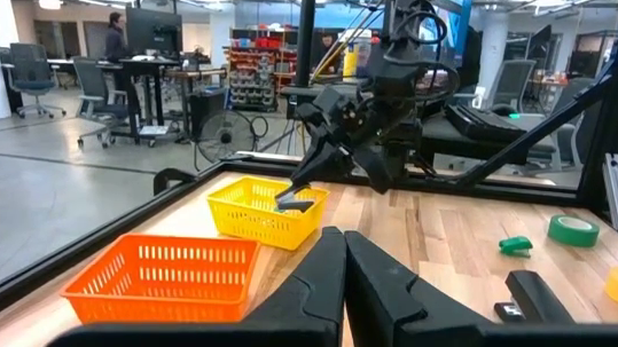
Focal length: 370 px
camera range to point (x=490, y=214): 2.2 ft
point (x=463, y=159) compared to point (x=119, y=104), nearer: point (x=463, y=159)
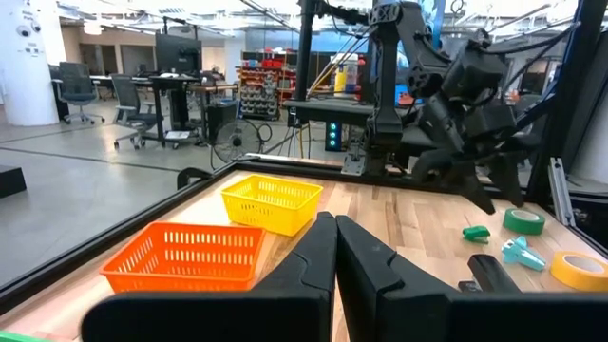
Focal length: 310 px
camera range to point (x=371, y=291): 0.2 ft
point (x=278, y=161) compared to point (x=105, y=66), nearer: point (x=278, y=161)
